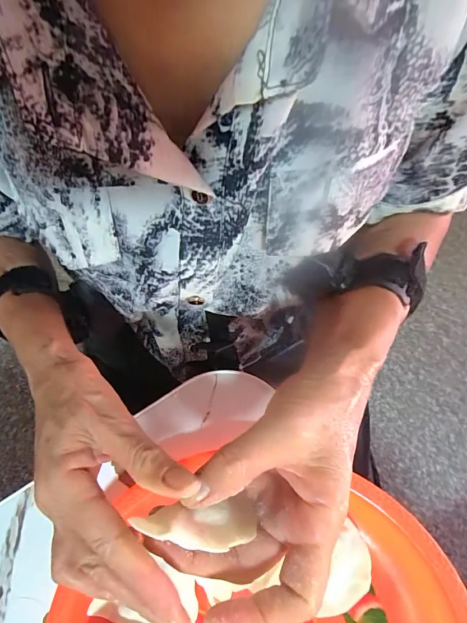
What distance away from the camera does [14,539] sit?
23.3 cm

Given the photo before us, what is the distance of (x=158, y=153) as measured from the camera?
185 mm

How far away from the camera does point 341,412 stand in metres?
0.182

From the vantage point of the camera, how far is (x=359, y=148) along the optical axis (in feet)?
0.696

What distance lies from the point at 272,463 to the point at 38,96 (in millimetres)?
178

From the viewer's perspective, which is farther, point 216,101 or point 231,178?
point 231,178

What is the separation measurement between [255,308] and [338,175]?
10.3cm

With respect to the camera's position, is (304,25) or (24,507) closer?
(304,25)

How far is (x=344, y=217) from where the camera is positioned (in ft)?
0.772

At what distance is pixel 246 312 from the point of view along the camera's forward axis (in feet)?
0.975

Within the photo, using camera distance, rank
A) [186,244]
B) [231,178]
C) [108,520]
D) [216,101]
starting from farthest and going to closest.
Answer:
[186,244] → [231,178] → [216,101] → [108,520]

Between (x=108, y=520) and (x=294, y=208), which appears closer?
(x=108, y=520)

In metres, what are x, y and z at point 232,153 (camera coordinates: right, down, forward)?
(-0.005, -0.069, 0.204)

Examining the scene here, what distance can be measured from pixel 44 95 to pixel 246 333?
0.257 metres

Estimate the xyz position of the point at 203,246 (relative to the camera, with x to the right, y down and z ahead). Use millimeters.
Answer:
(-22, -32, 232)

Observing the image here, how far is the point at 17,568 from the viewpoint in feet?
0.737

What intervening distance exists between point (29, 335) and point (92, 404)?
79mm

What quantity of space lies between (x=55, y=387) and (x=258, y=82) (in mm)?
164

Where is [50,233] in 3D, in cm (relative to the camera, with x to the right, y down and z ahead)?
(-11.6, -4.3, 22.8)

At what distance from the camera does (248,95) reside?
17.2 centimetres

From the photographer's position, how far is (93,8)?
6.44 inches

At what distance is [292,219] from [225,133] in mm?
56

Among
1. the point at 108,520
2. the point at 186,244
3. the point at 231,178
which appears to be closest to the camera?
the point at 108,520
